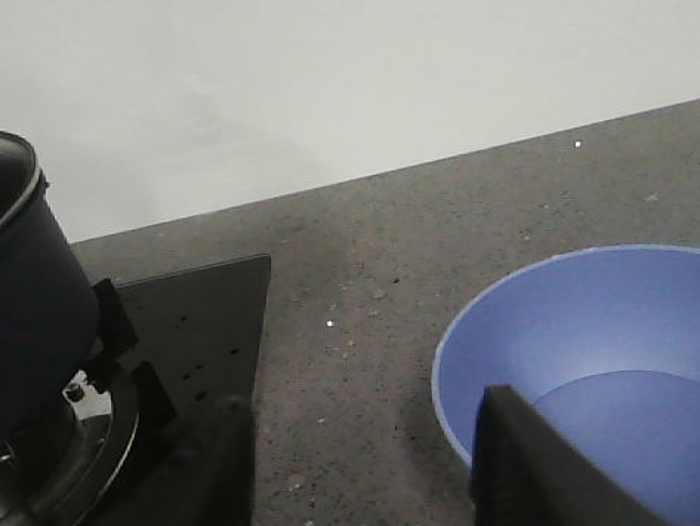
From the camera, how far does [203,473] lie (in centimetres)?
8.8

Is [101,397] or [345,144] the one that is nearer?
[101,397]

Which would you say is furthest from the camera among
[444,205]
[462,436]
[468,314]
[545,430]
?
[444,205]

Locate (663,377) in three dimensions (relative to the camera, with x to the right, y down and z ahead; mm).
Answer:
(144, 52, 332)

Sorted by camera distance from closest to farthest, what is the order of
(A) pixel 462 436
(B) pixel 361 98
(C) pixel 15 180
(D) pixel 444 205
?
1. (A) pixel 462 436
2. (C) pixel 15 180
3. (D) pixel 444 205
4. (B) pixel 361 98

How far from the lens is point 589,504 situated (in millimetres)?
79

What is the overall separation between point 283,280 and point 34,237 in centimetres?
20.6

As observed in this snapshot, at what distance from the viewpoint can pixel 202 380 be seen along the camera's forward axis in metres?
0.433

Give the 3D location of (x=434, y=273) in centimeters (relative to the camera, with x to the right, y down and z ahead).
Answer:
(5.6, 0.7, 47.8)

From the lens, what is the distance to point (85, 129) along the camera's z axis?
1.933 ft

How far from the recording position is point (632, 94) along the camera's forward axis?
0.610 metres

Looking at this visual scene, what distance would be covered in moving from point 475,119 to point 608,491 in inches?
21.89

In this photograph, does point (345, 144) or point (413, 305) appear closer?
point (413, 305)

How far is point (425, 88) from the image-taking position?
0.595 meters

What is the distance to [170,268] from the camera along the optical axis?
56.5cm

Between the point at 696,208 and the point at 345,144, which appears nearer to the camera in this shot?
the point at 696,208

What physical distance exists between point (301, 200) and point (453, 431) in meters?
0.363

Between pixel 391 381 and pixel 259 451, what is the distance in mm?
79

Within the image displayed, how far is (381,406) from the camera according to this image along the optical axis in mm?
386

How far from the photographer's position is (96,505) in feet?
1.192

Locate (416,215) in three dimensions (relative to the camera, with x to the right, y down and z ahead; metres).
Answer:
(0.050, -0.036, 0.544)

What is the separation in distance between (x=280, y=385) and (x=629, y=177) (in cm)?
29.6

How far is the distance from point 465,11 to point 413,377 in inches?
12.31
